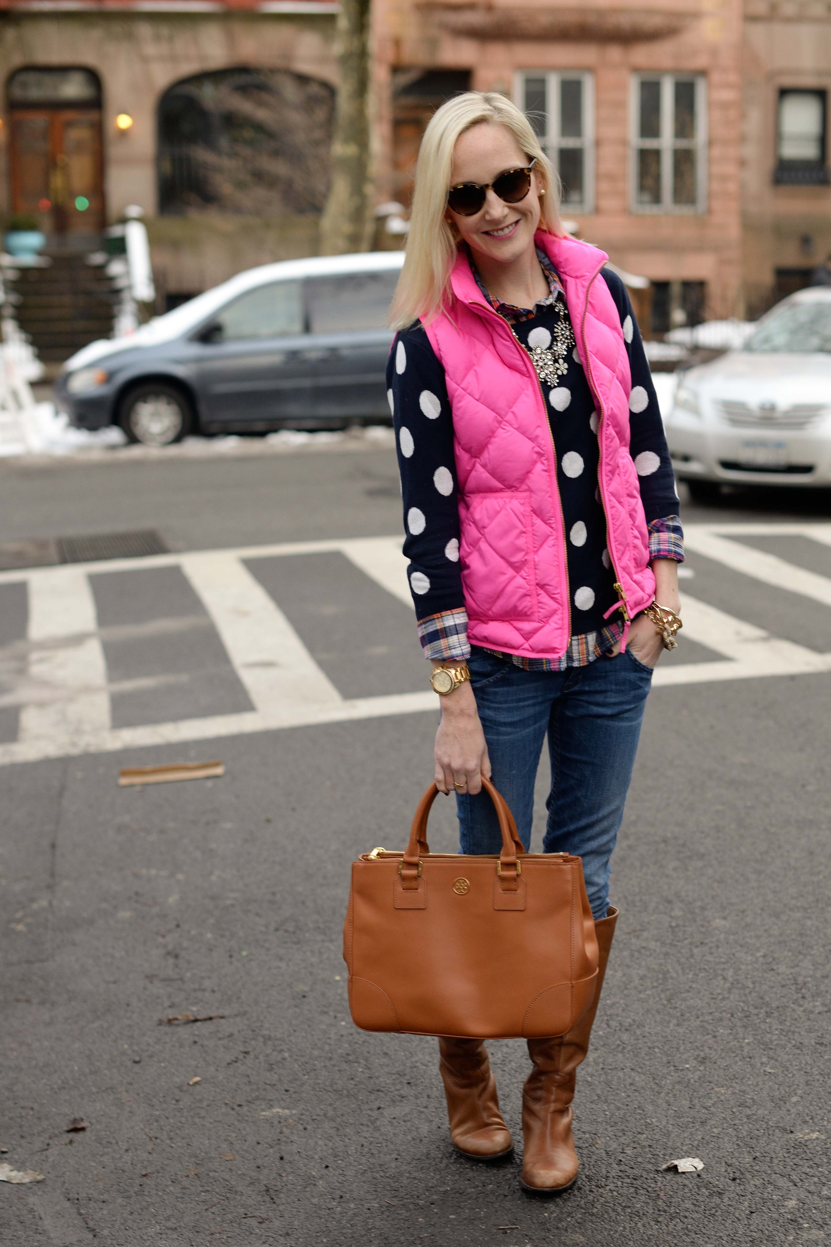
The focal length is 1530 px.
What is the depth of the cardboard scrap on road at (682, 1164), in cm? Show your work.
Edges: (661, 1168), (703, 1163)
Actual span ≈ 8.7 cm
Span in pixels = √((703 - 661)² + (1168 - 1163)²) = 42 px
Depth = focal length · actual span / span in pixels = 1530 · 8.7 / 42 = 316.9 cm
